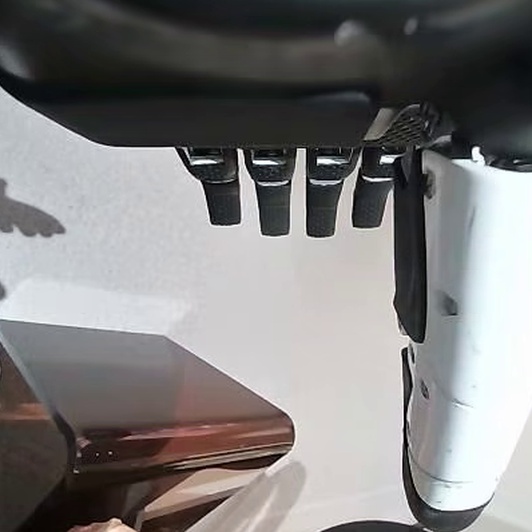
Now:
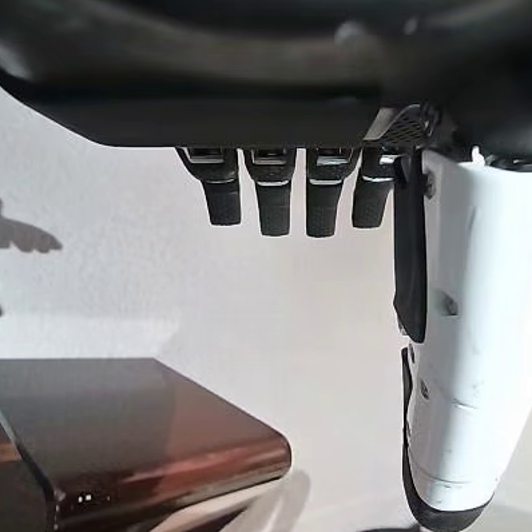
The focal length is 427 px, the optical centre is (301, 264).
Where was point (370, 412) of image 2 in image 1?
[371, 411]
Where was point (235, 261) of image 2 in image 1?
[251, 249]
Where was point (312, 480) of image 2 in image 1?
[308, 472]
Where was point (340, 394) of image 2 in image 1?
[342, 391]
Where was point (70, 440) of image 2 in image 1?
[87, 397]
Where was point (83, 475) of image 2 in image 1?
[100, 427]
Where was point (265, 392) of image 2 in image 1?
[269, 380]
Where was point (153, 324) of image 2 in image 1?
[167, 303]
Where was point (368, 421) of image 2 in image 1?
[367, 420]
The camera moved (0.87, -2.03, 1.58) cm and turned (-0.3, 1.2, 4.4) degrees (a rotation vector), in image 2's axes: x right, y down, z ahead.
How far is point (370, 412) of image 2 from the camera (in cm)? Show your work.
In image 1: (371, 411)
Lens distortion: small
Corrected for the turn = (371, 411) rotated by (0.3, -1.2, -4.4) degrees = (373, 403)
Shift in y = 403 - 412 = -9 px, too small to triangulate
Depth ≈ 125.6 cm
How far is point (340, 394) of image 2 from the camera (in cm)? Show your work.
In image 1: (342, 391)
Lens distortion: small
Corrected for the turn = (342, 391) rotated by (0.3, -1.2, -4.4) degrees = (342, 385)
Shift in y = 385 - 394 = -9 px, too small to triangulate
Depth ≈ 115.3 cm
